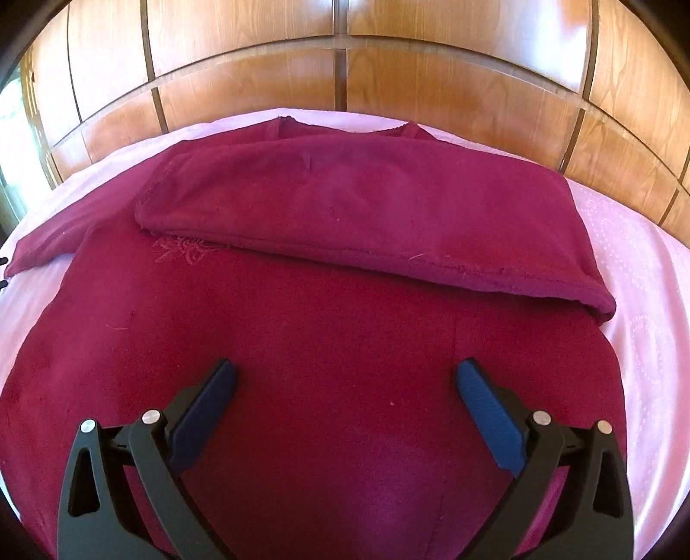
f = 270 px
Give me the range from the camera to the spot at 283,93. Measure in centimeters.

34.6cm

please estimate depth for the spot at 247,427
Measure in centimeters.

9.3cm

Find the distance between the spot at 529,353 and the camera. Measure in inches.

4.2in

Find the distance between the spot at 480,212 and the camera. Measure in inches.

5.6in

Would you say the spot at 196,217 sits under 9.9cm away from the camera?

No

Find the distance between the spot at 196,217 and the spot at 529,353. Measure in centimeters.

22.0cm

